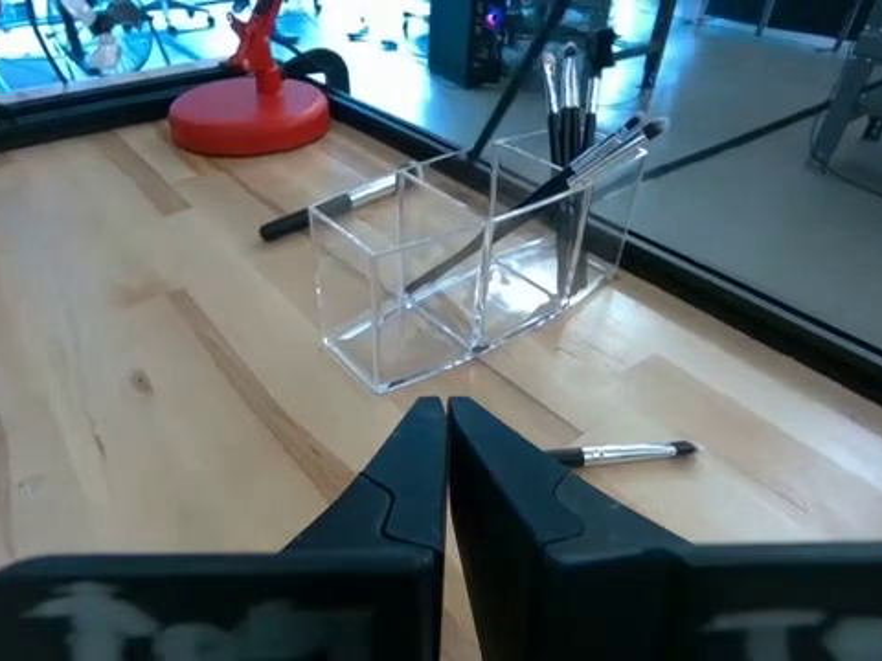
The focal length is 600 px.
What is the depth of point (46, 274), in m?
0.370
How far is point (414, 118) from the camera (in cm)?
298.8
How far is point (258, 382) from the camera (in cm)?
29.5
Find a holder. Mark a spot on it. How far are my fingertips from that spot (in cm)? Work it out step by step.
Where the fingertips would meet: at (455, 427), depth ≈ 10.9 cm
Holder: at (403, 333), depth ≈ 32.6 cm
Forward = object depth - fingertip depth = 32.6 - 10.9 = 21.7 cm
Right of the fingertips ≈ -0.7 cm
Down from the fingertips ≈ -1.4 cm
Total distance = √(forward² + right² + down²) = √(21.7² + (-0.7)² + (-1.4)²) = 21.8 cm
